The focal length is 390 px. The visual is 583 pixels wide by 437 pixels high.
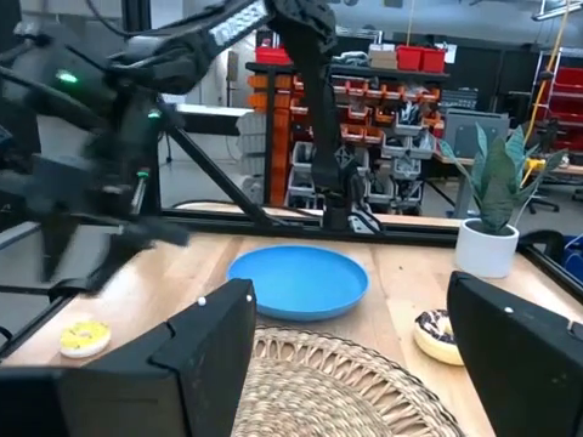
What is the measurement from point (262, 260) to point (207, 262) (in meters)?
0.095

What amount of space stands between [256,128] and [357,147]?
0.687m

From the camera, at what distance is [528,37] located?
3.939 m

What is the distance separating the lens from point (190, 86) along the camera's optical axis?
0.416 metres

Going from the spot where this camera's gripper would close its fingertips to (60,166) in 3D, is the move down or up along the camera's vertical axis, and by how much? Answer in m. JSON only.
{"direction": "up", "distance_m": 0.060}

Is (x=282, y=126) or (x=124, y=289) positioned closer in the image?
(x=124, y=289)

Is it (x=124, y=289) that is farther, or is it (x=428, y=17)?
(x=428, y=17)

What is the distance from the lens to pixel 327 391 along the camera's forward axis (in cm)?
37.3

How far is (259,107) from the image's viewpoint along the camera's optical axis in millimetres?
2494

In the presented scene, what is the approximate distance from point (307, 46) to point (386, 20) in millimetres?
4015

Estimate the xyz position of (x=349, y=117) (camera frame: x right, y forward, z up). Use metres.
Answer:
(0.323, 2.181, 0.566)

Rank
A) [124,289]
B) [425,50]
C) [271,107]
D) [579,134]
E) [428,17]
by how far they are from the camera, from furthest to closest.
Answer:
[428,17] > [579,134] > [271,107] > [425,50] > [124,289]

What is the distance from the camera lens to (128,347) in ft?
0.215

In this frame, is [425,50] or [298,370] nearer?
[298,370]

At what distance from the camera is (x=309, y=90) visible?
24.06 inches

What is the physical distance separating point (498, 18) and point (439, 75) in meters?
2.690

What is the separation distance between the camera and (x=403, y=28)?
13.166 ft

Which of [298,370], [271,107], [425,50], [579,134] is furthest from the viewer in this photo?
[579,134]

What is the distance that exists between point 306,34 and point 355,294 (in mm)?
364

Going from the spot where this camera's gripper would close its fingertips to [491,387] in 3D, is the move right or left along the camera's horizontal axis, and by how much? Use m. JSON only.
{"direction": "right", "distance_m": 0.026}

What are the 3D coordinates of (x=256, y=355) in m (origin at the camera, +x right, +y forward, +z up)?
(-0.037, 0.422, -0.146)

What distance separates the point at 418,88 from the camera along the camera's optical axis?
208.0cm

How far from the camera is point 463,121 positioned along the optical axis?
7.112ft

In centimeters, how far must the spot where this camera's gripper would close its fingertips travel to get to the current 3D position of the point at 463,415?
32.8

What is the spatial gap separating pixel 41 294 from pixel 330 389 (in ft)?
7.470

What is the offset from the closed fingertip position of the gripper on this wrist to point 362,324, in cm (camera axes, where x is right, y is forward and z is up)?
(7.2, 37.9, -11.4)

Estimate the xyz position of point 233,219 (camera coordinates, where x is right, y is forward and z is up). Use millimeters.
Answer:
(-113, 784, -1)
